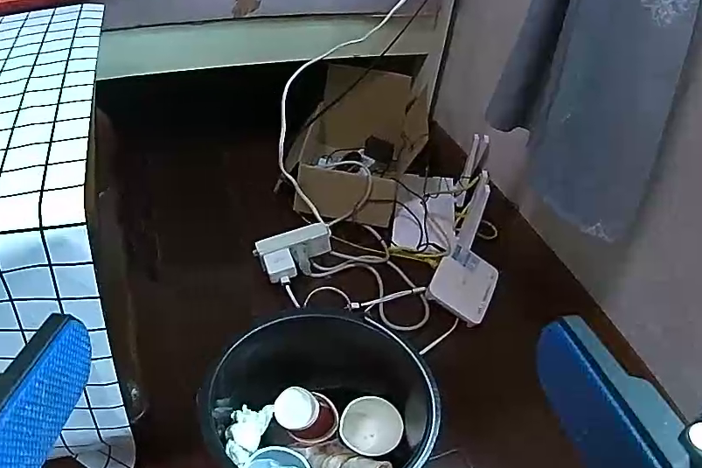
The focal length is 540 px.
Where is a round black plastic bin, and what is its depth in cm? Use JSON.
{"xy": [318, 422], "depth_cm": 59.0}
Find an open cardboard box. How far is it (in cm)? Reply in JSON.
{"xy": [360, 138], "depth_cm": 126.4}
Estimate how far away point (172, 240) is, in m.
1.009
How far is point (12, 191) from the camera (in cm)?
40.9
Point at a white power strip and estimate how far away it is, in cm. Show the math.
Location: (295, 247)
Edge pixels: (263, 264), (329, 242)
Span in pixels = sqrt((329 - 263)**2 + (264 - 242)**2) = 70 px
True span ~ 12.9 cm
Depth = focal length * true span / span in pixels = 540 * 12.9 / 70 = 99.5 cm
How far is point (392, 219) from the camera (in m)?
1.068
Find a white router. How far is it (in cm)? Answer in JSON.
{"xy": [465, 282], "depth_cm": 92.1}
